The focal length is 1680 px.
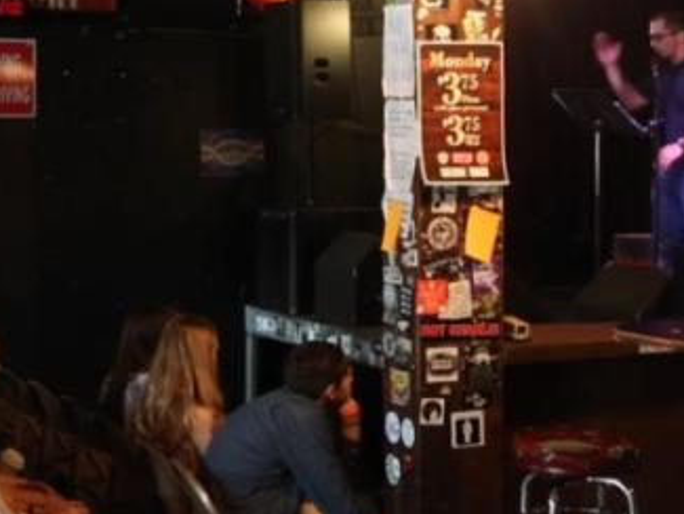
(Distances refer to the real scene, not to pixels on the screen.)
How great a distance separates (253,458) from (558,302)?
4877 mm

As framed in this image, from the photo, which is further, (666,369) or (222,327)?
(222,327)

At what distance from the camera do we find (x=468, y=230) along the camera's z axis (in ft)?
16.8

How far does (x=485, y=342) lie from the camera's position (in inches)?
203

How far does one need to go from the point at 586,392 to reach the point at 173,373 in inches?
53.2

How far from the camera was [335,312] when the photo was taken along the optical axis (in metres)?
7.59

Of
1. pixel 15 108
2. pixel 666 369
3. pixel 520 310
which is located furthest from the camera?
pixel 15 108

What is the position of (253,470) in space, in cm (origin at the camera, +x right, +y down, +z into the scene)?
(-25, 61, 480)

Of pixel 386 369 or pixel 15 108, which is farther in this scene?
pixel 15 108

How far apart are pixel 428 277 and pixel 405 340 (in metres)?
0.21

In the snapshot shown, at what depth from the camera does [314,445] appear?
187 inches

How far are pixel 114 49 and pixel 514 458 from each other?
4583mm

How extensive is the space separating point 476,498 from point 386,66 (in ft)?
4.44

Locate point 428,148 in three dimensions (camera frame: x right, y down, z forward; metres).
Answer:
(0.26, -0.32, 5.02)

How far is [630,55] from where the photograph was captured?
1030 centimetres

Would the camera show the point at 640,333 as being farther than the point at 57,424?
No

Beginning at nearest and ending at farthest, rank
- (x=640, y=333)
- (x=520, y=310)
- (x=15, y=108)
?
1. (x=640, y=333)
2. (x=520, y=310)
3. (x=15, y=108)

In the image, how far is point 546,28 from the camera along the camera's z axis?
10171 millimetres

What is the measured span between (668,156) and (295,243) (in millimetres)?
2184

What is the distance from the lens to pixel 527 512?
5.14 m

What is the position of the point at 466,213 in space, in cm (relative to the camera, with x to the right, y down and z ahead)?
(37, -13, 512)

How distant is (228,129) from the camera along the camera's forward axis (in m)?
9.19

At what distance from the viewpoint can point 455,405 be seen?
5137 mm
